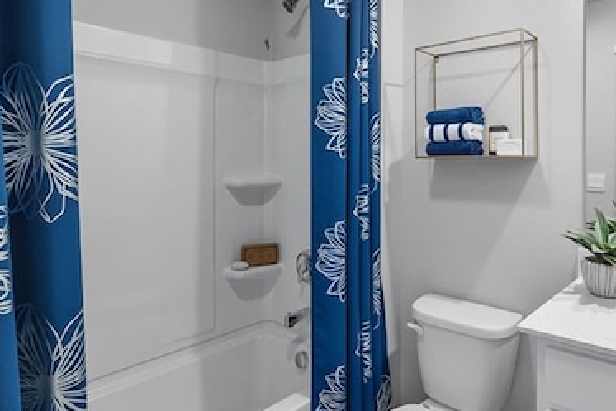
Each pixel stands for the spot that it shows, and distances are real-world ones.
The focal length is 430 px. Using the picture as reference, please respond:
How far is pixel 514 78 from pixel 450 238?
0.73 meters

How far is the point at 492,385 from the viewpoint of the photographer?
1.56m

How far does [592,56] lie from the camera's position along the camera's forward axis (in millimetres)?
1341

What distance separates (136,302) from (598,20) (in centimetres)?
223

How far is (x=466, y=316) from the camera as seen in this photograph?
162 centimetres

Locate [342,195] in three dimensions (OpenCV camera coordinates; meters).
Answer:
(0.16, -0.05, 1.75)

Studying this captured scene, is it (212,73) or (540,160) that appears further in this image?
(212,73)

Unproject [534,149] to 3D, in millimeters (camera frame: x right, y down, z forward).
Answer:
(868, -213, 1508)

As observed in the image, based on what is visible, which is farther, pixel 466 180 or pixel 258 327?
pixel 258 327

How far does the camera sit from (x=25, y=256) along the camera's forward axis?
1.12 meters

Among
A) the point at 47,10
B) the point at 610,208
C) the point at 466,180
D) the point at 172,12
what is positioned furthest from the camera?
the point at 172,12

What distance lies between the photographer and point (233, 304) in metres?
2.49

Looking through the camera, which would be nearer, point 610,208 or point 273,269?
point 610,208

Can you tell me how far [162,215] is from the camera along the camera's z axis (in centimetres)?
224

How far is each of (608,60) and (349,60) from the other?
0.99 metres

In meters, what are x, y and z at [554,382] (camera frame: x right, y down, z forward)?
(0.66, 0.47, 1.10)

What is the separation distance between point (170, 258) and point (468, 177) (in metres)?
1.45

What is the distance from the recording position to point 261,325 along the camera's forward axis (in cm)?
260

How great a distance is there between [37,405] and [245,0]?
2.08 meters

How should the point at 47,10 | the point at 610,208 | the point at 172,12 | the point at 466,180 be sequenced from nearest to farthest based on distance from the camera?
the point at 47,10 → the point at 610,208 → the point at 466,180 → the point at 172,12

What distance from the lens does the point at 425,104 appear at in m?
1.89

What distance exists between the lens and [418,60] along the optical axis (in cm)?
189

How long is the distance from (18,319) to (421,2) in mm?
1776
